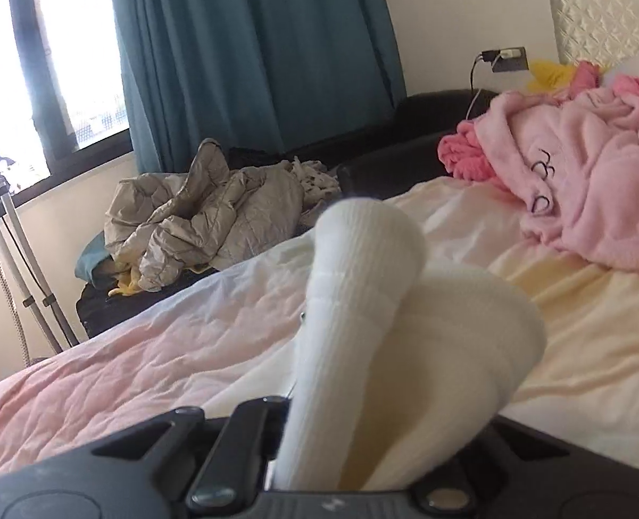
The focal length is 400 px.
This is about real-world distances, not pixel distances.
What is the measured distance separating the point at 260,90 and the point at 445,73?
76.0 centimetres

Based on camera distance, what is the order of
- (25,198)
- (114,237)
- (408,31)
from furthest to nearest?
(408,31), (25,198), (114,237)

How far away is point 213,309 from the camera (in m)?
0.468

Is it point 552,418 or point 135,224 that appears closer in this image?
point 552,418

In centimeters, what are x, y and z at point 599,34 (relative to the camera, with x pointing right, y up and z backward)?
(71.0, 60.0, -71.0)

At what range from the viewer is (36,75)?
1241mm

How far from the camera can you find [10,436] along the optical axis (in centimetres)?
31.2

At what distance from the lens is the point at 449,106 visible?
1400mm

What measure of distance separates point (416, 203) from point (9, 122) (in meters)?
1.766

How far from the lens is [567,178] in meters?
0.455

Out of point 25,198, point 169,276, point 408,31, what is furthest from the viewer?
point 408,31

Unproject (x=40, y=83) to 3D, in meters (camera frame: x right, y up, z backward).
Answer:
(-1.188, 0.776, -1.261)

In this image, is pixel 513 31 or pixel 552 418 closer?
pixel 552 418

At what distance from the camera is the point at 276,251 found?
0.554 metres

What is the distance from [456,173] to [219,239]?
65.3 cm

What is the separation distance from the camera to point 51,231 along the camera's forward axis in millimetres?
1349

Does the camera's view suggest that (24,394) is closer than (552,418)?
No

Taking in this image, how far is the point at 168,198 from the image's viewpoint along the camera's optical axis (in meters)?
1.251

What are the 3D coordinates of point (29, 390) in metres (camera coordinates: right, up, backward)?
(-0.366, -0.155, -0.380)

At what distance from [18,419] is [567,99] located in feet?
3.439

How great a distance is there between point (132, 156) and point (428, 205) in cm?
128.9

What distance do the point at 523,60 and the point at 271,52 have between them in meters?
0.968

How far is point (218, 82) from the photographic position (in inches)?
55.75
